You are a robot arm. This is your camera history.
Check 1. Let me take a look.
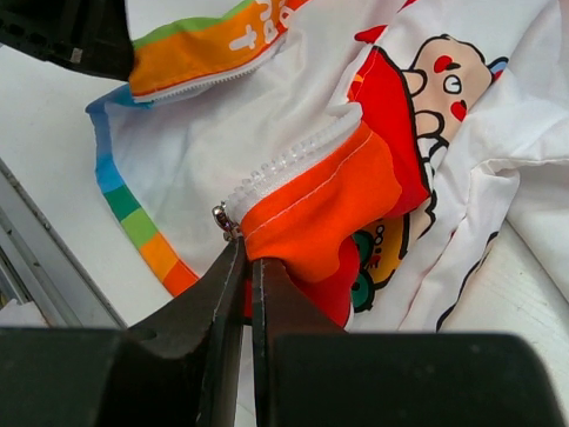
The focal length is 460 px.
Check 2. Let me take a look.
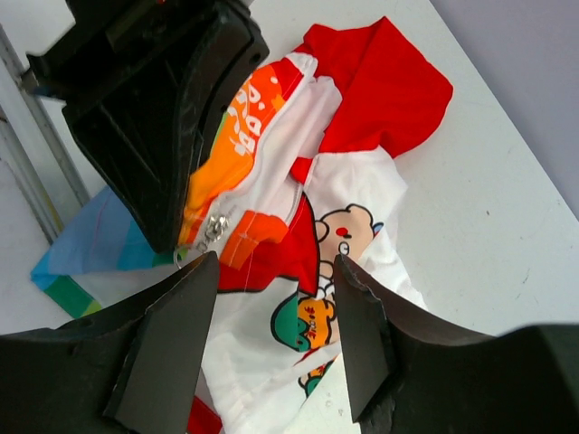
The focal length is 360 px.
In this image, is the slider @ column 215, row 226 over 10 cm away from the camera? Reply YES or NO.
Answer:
YES.
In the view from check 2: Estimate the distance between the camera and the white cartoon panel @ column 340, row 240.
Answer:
Depth: 34.8 cm.
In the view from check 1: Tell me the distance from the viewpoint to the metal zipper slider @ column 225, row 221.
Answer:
Somewhere near 14.3 cm.
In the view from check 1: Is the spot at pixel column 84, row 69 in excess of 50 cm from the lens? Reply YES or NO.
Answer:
NO.
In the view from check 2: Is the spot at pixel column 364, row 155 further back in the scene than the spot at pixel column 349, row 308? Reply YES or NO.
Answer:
YES.
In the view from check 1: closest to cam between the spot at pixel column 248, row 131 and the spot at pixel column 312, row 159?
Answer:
That's the spot at pixel column 312, row 159.
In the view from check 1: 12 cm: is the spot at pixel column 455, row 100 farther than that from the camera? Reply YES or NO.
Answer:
YES.
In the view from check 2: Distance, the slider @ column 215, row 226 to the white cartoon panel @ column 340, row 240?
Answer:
I'd say 17.4 cm.
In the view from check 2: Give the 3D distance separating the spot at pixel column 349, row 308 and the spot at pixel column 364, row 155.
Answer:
It comes to 30.6 cm.
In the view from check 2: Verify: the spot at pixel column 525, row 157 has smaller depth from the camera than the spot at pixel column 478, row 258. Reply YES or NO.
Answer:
NO.
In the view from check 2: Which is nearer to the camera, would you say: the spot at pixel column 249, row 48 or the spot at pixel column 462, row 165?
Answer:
That's the spot at pixel column 249, row 48.
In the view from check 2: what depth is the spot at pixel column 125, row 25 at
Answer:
I'd say 14.4 cm.
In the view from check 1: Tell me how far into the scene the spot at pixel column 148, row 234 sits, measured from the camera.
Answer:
Depth: 35.1 cm.
